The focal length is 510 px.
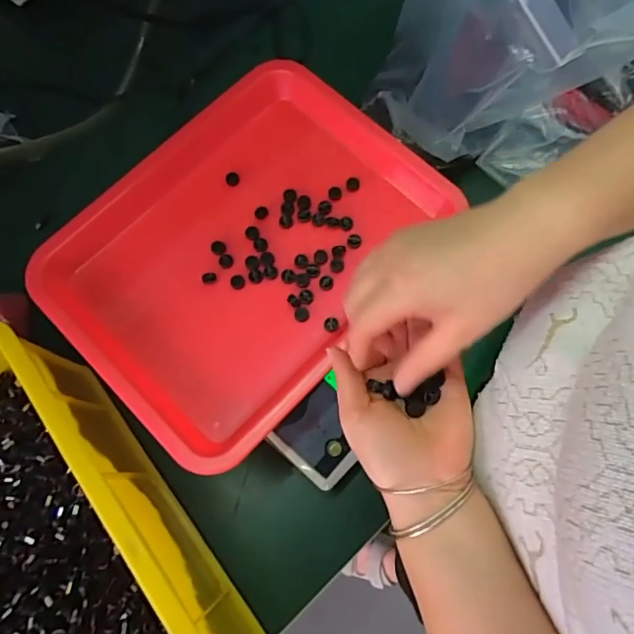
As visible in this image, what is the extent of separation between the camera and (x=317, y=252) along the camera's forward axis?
471 millimetres

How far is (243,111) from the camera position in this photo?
49.9cm

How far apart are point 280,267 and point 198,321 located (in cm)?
8.9

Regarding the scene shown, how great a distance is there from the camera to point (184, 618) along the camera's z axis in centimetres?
38.2

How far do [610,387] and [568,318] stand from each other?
0.102m

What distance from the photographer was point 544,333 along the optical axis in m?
0.303

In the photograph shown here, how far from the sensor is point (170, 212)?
492 millimetres

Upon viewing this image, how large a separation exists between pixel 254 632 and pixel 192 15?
76.8cm

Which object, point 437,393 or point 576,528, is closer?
point 576,528

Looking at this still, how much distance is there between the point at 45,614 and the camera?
18.23 inches

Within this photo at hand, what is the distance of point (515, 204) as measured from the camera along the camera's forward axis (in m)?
0.295

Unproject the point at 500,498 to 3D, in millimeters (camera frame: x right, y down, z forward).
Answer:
(109, 108, 304)

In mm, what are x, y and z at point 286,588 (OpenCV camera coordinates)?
(-31, 274, 518)

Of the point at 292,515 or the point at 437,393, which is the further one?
the point at 292,515

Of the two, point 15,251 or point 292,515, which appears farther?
point 15,251

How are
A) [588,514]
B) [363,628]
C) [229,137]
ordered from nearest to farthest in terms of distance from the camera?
[588,514], [229,137], [363,628]

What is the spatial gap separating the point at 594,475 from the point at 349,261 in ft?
1.006

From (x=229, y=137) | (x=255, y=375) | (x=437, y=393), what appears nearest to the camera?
(x=437, y=393)

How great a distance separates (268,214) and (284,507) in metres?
0.303

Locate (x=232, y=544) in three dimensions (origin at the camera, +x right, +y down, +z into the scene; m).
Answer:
(-0.087, 0.235, 0.529)

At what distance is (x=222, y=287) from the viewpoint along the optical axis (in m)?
0.469

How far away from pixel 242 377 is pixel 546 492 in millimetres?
263

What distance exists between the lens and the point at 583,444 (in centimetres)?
20.3
